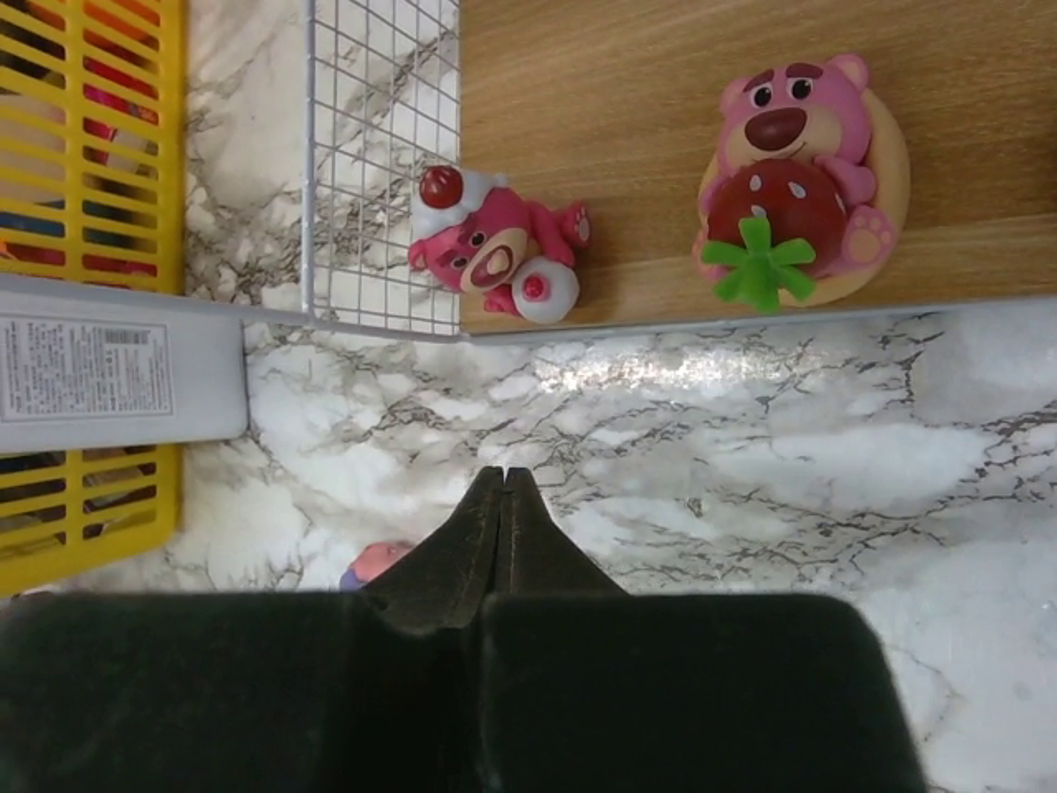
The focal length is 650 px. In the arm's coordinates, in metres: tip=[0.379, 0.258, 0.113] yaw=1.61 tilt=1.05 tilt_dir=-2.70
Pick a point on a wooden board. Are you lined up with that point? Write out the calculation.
Wooden board: pixel (592, 94)
Going straight down, the gripper lands at: (670, 466)
Error right in the image: about -0.017 m
Error up in the image: about 0.131 m
Image right, in the arm's axes = (cos(yaw), sin(yaw)) = (cos(1.61), sin(1.61)) = (-0.039, 0.999)
Image up, in the arm's axes = (-sin(yaw), cos(yaw)) = (-0.999, -0.039)
Move = error right * image right + error up * image up = -0.017 * (-0.039, 0.999) + 0.131 * (-0.999, -0.039) = (-0.130, -0.022) m
Goal = tip + move = (0.379, 0.258) + (-0.130, -0.022) = (0.249, 0.236) m
Length of the move = sqrt((-0.130)^2 + (-0.022)^2) = 0.132 m
Lined up (within 0.02 m)? 0.132 >= 0.02, so no
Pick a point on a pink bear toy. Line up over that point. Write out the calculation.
Pink bear toy: pixel (492, 243)
Going straight down, the gripper lands at: (670, 466)
Error right in the image: about -0.028 m
Error up in the image: about 0.069 m
Image right, in the arm's axes = (cos(yaw), sin(yaw)) = (cos(1.61), sin(1.61)) = (-0.039, 0.999)
Image up, in the arm's axes = (-sin(yaw), cos(yaw)) = (-0.999, -0.039)
Move = error right * image right + error up * image up = -0.028 * (-0.039, 0.999) + 0.069 * (-0.999, -0.039) = (-0.068, -0.031) m
Goal = tip + move = (0.379, 0.258) + (-0.068, -0.031) = (0.311, 0.227) m
Length of the move = sqrt((-0.068)^2 + (-0.031)^2) = 0.075 m
Lined up before the move (within 0.02 m)? 0.075 >= 0.02, so no
